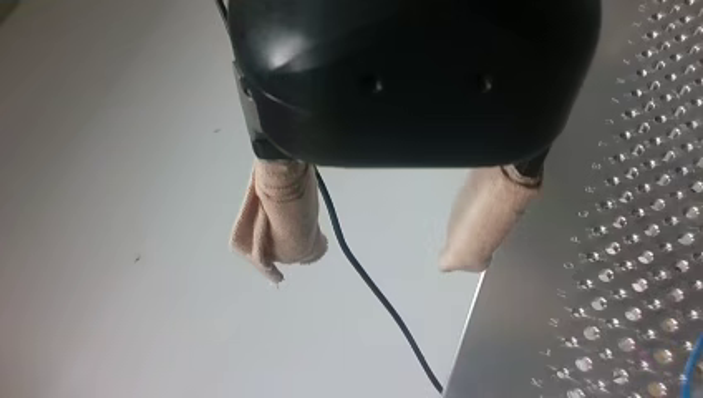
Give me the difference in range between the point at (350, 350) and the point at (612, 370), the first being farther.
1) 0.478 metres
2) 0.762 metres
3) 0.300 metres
2
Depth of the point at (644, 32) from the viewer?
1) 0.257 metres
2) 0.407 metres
2
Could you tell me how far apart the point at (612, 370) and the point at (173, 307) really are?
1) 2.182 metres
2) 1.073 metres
2
